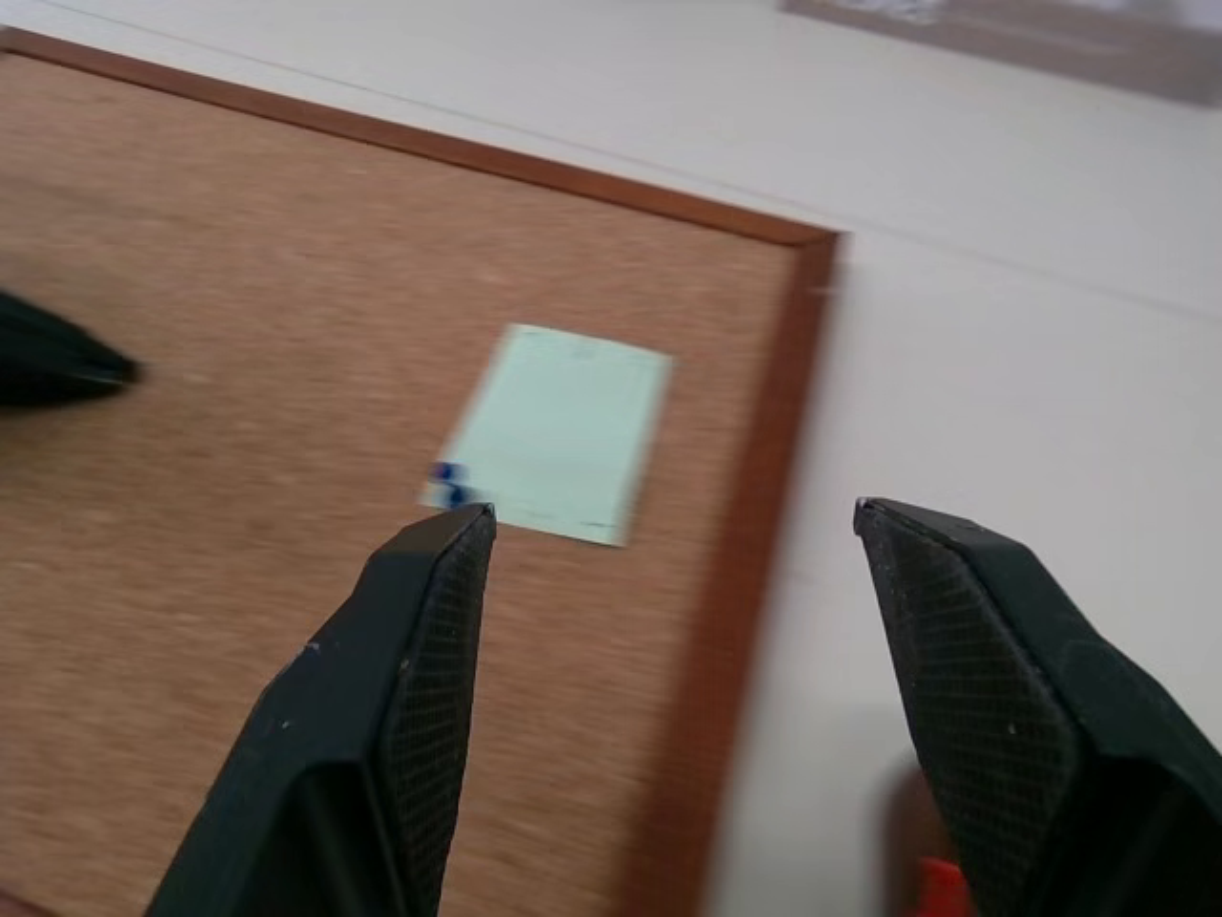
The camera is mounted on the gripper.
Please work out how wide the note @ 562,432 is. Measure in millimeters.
It's about 52 mm across.
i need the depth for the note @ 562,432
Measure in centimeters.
I'd estimate 21.1 cm.
